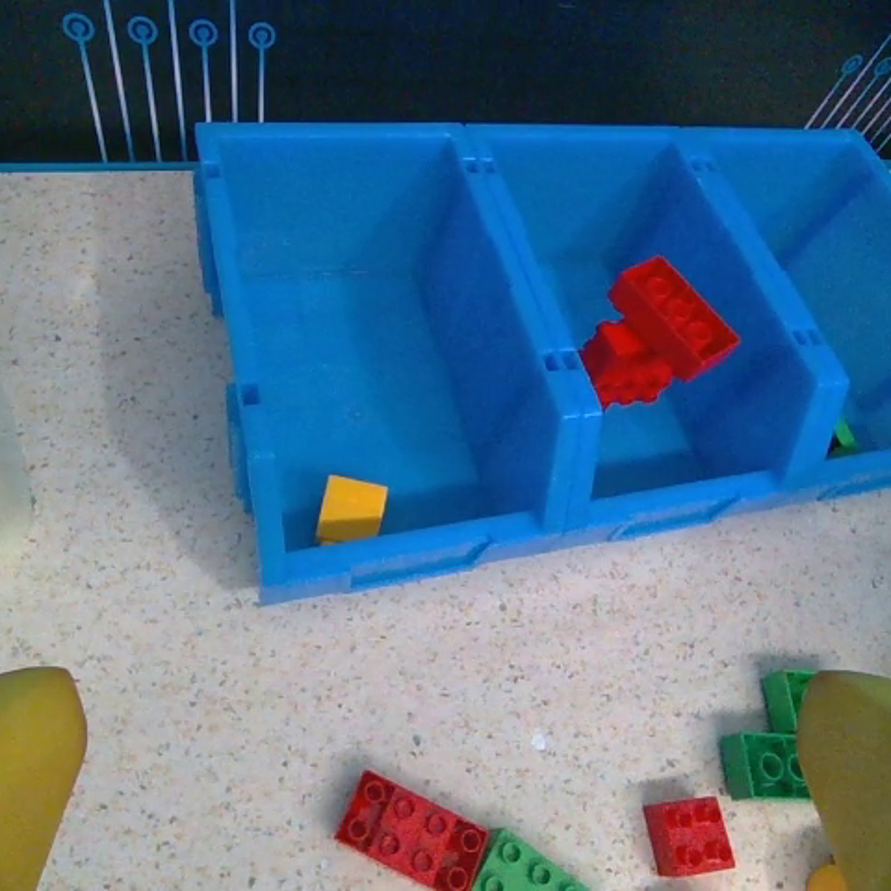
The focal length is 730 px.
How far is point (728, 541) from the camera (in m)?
0.453
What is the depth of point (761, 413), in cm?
41.8
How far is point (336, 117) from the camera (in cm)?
53.6
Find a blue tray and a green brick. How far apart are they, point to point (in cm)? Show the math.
Blue tray: pixel (409, 277), depth ≈ 49.3 cm
Green brick: pixel (763, 769), depth ≈ 36.5 cm
Offset across the image ≈ 33.4 cm
Depth offset = 49.3 − 36.5 = 12.8 cm
Straight-line distance = √(offset across the image² + depth offset²) = √(33.4² + 12.8²) = 35.8 cm
